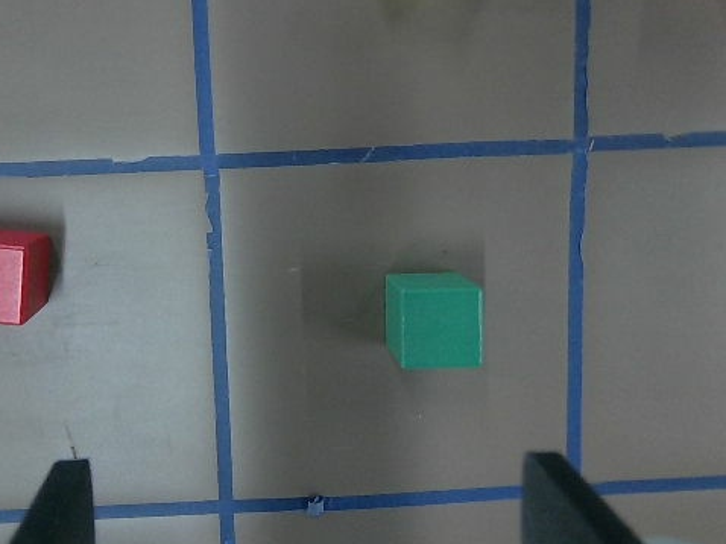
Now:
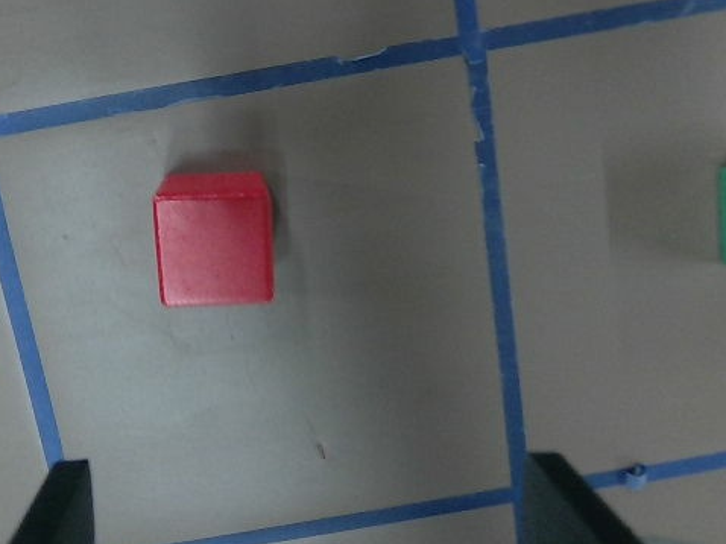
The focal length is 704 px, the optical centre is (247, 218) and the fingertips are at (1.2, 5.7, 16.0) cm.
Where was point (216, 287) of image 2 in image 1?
out of view
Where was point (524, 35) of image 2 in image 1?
[247, 161]
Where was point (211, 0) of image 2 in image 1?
[25, 108]
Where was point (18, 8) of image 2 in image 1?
out of view
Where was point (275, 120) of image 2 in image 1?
[62, 198]
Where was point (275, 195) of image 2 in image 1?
[57, 252]
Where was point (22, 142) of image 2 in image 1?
out of view
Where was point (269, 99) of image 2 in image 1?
[60, 183]
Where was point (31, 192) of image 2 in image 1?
out of view
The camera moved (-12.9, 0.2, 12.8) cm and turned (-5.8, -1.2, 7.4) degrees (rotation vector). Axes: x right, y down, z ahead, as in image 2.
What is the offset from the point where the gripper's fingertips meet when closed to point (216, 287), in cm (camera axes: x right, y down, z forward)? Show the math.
Match in image 1: out of view, so can't triangulate
Depth ≈ 29.9 cm
Right of the camera = (x - centre x) * depth / focal length = (216 - 247) * 29.9 / 704 = -1.3 cm
Down from the camera = (y - centre y) * depth / focal length = (287 - 218) * 29.9 / 704 = 2.9 cm
From the fingertips = (right, down, depth) - fingertips = (-1.3, 2.9, 29.9) - (1.2, 5.7, 16.0) = (-2.5, -2.8, 13.9) cm
Would the fingertips close on that exact spot? no
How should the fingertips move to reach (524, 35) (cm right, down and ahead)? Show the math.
Match in image 1: (247, 161)
Lens distortion: small
Without the rotation = (247, 161) rotated by (5.8, 1.2, -7.4) degrees = (250, 88)
Disparity in x = 250 - 524 = -274 px
Pixels from centre = 250 - 247 = 3 px
Depth = (focal length * move right - pixels from centre * move ahead) / disparity = (704 * (-12.9) - 3 * 12.8) / (-274) = (-9081.6 - 38.4) / (-274) = -9120 / (-274) = 33.3 cm
Right of the camera = (x - centre x) * depth / focal length = (524 - 247) * 33.3 / 704 = 13.1 cm
Down from the camera = (y - centre y) * depth / focal length = (35 - 218) * 33.3 / 704 = -8.7 cm
From the fingertips = (right, down, depth) - fingertips = (13.1, -8.7, 33.3) - (1.2, 5.7, 16.0) = (11.9, -14.4, 17.3) cm
Would the fingertips close on that exact spot? no
